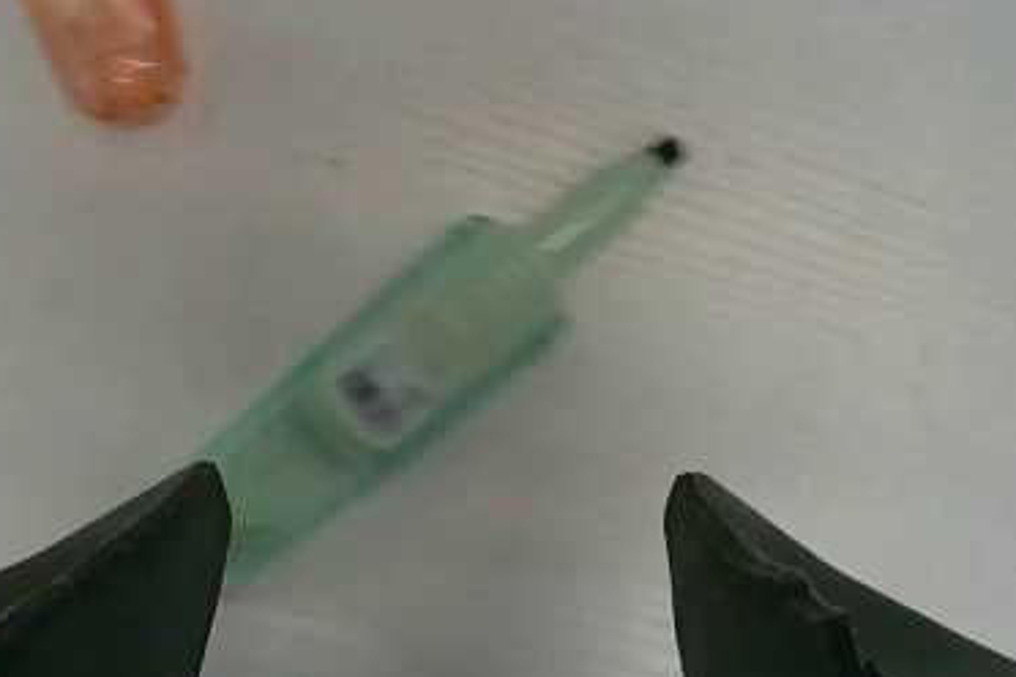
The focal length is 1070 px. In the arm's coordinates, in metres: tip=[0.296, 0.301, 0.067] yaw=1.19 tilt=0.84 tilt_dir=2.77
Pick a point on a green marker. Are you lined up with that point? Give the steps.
Green marker: pixel (468, 312)
Going straight down, the gripper lands at: (459, 458)
Offset right in the picture ≈ 0.002 m
Offset up in the picture ≈ 0.027 m
Picture right, in the arm's axes = (cos(yaw), sin(yaw)) = (cos(1.19), sin(1.19)) = (0.372, 0.928)
Picture up, in the arm's axes = (-sin(yaw), cos(yaw)) = (-0.928, 0.372)
Move = offset right * picture right + offset up * picture up = 0.002 * (0.372, 0.928) + 0.027 * (-0.928, 0.372) = (-0.024, 0.012) m
New position = tip + move = (0.296, 0.301) + (-0.024, 0.012) = (0.272, 0.313) m
Distance to move = sqrt((-0.024)^2 + 0.012^2) = 0.027 m
Lined up (within 0.02 m)? 0.027 >= 0.02, so no
